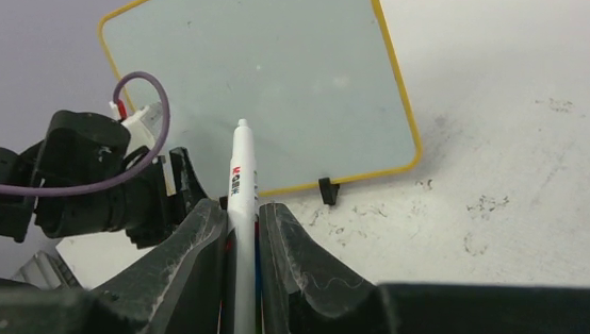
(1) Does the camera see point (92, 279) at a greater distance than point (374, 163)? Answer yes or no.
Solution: yes
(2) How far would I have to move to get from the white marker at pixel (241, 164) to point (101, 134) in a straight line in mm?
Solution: 274 millimetres
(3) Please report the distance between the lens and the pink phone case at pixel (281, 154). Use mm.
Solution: no pink phone case visible
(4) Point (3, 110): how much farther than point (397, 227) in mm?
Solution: 179 millimetres
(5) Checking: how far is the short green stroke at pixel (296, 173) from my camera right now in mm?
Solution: short green stroke not found
